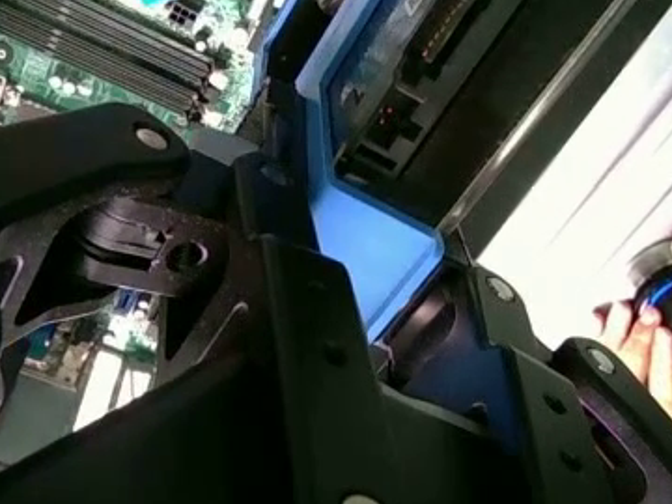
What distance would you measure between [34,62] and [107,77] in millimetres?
40

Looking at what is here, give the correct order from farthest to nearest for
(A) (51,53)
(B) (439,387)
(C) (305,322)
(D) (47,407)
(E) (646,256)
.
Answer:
(E) (646,256) → (D) (47,407) → (A) (51,53) → (B) (439,387) → (C) (305,322)

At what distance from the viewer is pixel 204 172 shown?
114 mm

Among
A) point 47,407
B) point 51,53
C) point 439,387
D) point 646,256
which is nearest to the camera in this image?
point 439,387

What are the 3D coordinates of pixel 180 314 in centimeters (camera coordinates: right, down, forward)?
(-2.4, 0.9, 11.1)

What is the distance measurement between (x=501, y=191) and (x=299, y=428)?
183mm

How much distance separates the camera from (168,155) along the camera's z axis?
4.16 inches

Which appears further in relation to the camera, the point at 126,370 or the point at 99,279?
the point at 126,370

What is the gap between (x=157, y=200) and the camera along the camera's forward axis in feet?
0.338

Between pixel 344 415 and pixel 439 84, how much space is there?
70mm

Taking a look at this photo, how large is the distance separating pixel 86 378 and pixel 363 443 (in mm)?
417

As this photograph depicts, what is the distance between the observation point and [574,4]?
0.119 metres

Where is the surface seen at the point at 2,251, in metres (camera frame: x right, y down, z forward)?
(-0.038, 0.000, 0.082)

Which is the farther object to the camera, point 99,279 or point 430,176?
point 430,176

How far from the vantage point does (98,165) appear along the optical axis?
95 mm

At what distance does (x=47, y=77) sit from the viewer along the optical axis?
1.231 ft

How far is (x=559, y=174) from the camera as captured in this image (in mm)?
440

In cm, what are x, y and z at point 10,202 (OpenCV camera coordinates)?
(-3.7, -0.6, 8.1)

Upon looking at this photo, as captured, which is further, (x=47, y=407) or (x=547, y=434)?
(x=47, y=407)

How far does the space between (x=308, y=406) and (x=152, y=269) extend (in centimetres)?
4.3

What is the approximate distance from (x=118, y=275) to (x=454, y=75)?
0.065 metres

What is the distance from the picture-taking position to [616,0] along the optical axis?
11.9cm

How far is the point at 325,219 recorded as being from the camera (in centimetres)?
12.8
